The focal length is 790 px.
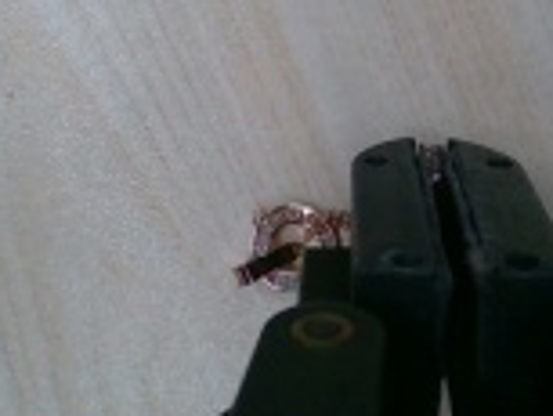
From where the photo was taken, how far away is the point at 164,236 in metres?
0.12

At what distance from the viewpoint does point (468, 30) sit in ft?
0.36

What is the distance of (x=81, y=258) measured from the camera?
0.12 meters

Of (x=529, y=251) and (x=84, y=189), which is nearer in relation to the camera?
(x=529, y=251)

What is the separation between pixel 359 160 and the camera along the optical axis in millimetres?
111

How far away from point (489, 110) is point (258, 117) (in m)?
0.03

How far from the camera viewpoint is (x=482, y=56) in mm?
109

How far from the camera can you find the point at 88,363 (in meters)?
0.12

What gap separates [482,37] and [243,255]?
0.05 metres

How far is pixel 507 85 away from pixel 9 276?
7.8 cm

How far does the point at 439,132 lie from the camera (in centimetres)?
11.1

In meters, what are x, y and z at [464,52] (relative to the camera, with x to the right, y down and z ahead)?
(0.027, -0.022, 0.110)

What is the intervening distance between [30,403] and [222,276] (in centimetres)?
3.4

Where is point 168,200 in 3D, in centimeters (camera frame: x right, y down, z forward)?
(-1.6, -0.1, 11.7)

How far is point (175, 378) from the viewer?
118 millimetres

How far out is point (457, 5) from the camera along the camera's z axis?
10.9cm

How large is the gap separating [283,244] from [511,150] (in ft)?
0.12

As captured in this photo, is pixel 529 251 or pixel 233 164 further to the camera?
pixel 233 164

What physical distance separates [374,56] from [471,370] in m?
0.05

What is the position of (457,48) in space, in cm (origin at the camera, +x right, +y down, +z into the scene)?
(2.6, -2.3, 11.0)
